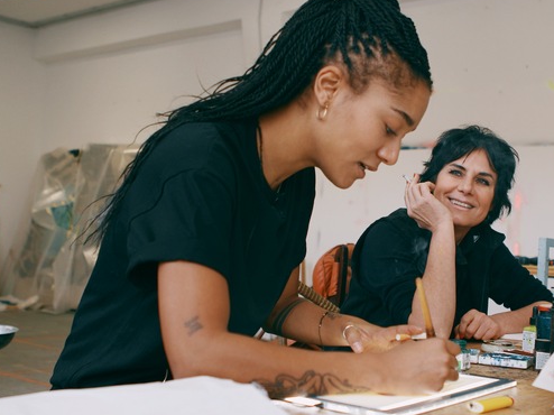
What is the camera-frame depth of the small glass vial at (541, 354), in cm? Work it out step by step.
Edges: (541, 338), (540, 370)
Real size parallel to the image plane ≈ 6.5 cm
Size in the image = √((541 - 540)² + (370 - 338)²) = 32 px
Focal length ≈ 690 px
Distance from the camera = focal length × real size / size in the image = 690 × 6.5 / 32 = 140.2 cm
